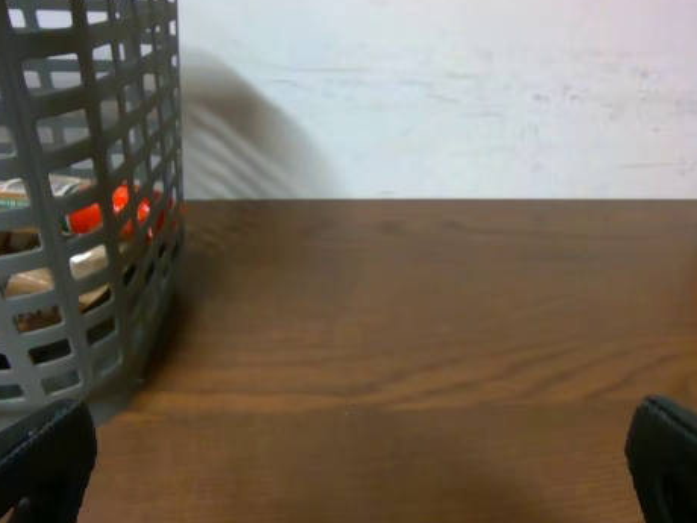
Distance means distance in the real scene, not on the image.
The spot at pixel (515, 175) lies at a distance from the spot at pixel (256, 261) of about 0.354m.
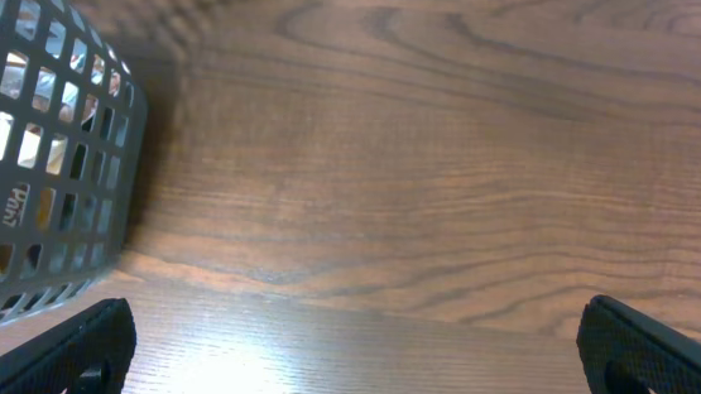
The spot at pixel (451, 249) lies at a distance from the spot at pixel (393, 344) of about 0.096m.
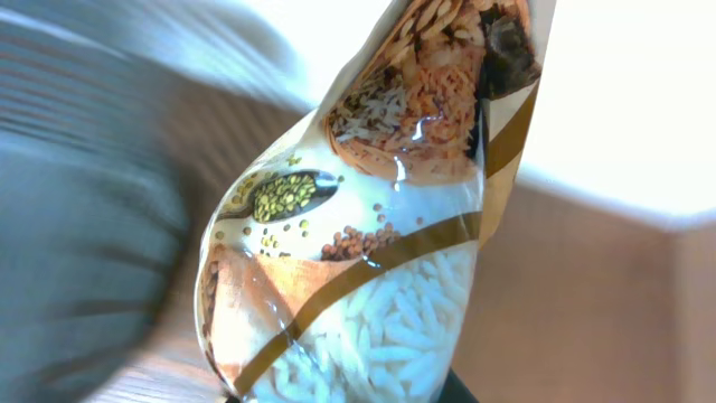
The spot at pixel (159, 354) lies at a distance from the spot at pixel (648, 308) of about 0.636m.
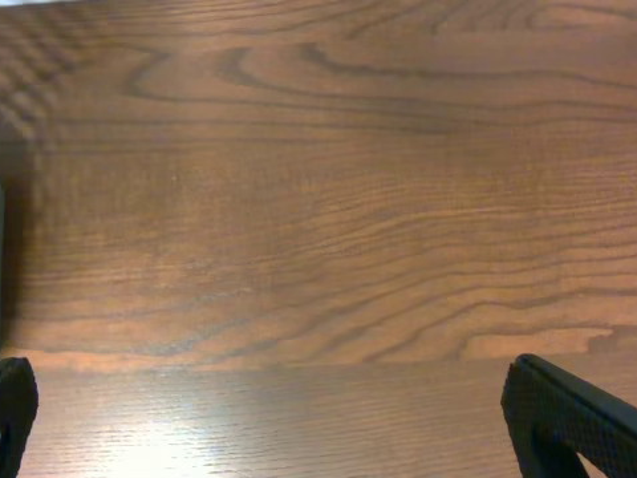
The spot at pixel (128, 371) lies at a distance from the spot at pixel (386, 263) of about 0.237m.
